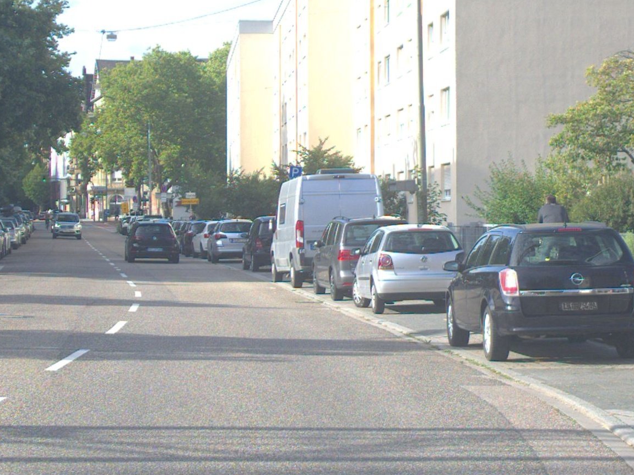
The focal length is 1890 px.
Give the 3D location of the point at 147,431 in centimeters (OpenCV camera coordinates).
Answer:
(-117, 133, 1302)

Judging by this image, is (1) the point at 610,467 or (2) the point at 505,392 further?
(2) the point at 505,392

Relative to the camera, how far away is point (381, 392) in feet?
55.1

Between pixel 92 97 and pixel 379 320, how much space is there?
4568 centimetres

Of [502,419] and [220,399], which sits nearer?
[502,419]

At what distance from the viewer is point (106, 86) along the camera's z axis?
73448 millimetres

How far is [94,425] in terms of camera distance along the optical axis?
44.3 feet

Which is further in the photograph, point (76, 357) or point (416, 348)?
point (416, 348)

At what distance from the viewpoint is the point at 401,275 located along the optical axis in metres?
31.0

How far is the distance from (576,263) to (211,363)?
399cm

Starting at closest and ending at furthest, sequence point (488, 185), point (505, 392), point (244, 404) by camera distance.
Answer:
point (244, 404) < point (505, 392) < point (488, 185)

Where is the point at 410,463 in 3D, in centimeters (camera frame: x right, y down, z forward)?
(57, 137, 1155)

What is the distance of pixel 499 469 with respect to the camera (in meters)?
11.2

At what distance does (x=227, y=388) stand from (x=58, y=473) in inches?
237

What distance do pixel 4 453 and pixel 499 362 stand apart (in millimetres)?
9734

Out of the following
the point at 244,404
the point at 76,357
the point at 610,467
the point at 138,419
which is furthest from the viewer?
the point at 76,357

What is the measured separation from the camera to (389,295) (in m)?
31.4

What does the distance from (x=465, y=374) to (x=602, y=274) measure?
79.1 inches

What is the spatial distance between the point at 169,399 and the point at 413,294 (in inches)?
613

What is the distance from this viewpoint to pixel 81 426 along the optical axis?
44.1 feet

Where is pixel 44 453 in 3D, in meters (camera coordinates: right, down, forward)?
(-1.72, 1.35, 11.87)

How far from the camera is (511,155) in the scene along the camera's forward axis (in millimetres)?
66798

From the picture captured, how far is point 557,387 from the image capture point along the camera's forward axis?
1748cm
